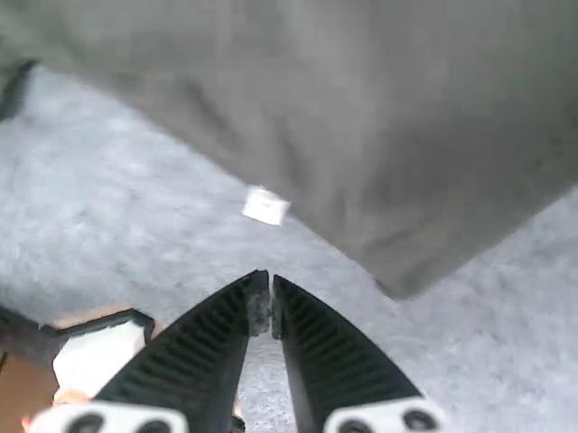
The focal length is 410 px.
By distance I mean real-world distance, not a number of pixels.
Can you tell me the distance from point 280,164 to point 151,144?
57 millimetres

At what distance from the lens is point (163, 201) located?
0.193 meters

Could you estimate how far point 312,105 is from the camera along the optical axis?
0.162m

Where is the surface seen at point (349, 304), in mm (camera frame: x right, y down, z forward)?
(28, 47, 217)

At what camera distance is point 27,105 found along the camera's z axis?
174mm

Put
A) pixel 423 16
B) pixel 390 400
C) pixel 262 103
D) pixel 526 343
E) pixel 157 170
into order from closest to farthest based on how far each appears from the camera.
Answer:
pixel 390 400, pixel 423 16, pixel 262 103, pixel 157 170, pixel 526 343

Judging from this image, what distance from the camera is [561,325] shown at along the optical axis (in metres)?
0.212

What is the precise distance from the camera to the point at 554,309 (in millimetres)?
207

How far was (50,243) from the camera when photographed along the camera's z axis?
21.3 centimetres

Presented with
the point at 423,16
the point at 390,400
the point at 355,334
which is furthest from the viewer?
the point at 423,16

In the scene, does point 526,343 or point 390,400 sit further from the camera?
point 526,343

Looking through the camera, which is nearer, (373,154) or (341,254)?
(373,154)

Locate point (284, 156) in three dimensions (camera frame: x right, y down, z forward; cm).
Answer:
(-0.6, -2.6, 17.5)

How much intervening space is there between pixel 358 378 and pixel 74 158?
0.533ft

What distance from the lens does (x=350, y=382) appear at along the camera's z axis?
0.087 metres

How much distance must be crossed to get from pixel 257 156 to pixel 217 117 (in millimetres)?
23

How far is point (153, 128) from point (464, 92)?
126mm

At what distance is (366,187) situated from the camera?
0.589ft

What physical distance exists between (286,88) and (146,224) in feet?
0.320

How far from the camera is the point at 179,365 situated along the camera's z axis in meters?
0.090

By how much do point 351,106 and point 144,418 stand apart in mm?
129

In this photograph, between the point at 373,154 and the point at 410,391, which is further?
the point at 373,154

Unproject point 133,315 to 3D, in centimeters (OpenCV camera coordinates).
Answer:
(-9.5, 5.7, 23.5)
